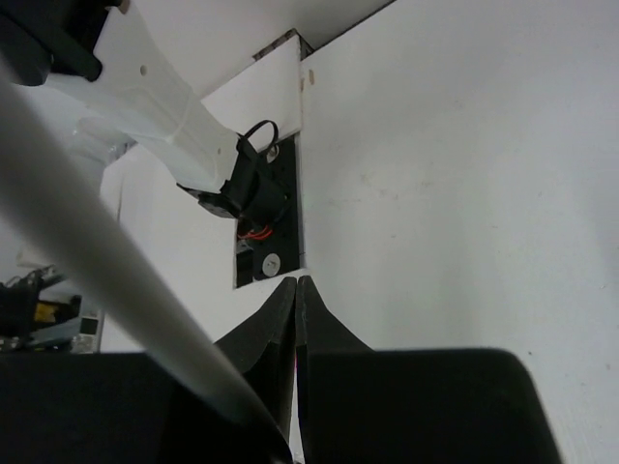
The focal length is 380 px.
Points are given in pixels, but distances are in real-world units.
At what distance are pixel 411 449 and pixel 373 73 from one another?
517 mm

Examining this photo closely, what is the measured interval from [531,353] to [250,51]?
2.032 ft

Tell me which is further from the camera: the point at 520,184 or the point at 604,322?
the point at 520,184

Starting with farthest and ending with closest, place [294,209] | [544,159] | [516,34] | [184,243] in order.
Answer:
1. [184,243]
2. [294,209]
3. [516,34]
4. [544,159]

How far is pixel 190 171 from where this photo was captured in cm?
35.8

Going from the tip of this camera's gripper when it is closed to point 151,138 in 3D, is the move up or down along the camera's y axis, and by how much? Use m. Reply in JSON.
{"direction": "up", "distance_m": 0.095}

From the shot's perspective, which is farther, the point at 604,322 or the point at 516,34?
the point at 516,34

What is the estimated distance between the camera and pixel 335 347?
0.259ft

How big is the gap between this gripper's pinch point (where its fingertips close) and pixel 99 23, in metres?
0.193

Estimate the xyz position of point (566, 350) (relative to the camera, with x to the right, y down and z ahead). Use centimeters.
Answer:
(19.2, 8.7, 28.4)

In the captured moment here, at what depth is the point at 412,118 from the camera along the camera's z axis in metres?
0.432

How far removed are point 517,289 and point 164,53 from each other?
0.653 metres

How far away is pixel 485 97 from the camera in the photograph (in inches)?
15.17

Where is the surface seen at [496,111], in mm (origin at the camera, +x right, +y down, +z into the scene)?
(182, -121, 373)

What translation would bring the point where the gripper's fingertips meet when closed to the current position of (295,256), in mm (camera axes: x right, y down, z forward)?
(-14, 7, 319)

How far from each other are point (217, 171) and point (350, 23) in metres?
0.414

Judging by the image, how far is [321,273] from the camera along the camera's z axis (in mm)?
448

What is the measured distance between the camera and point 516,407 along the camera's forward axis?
1.20 inches

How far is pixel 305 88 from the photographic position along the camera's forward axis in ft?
1.852

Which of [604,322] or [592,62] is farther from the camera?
[592,62]

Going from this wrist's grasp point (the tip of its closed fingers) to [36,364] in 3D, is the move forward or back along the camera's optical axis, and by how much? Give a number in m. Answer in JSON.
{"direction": "back", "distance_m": 0.116}

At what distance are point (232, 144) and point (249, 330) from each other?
32.1 cm

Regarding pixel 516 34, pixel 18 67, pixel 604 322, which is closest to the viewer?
pixel 18 67

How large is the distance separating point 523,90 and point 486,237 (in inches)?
5.87

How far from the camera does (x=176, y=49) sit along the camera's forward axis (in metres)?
0.649

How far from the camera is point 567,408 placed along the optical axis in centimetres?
27.4

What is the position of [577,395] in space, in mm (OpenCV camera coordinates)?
(192, 116, 272)
